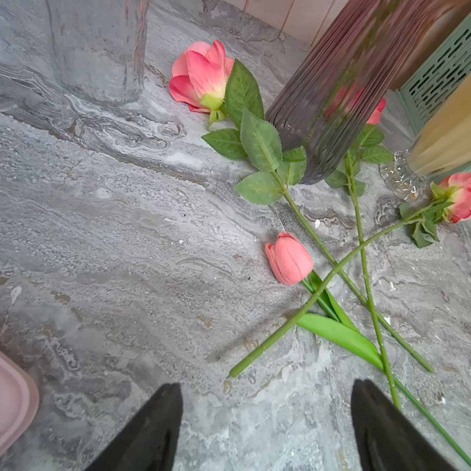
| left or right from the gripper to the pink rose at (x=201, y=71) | Left |
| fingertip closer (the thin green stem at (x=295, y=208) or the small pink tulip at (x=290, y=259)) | The small pink tulip |
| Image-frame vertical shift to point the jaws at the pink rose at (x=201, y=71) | Up |
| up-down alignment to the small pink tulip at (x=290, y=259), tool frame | Down: 2.8 cm |
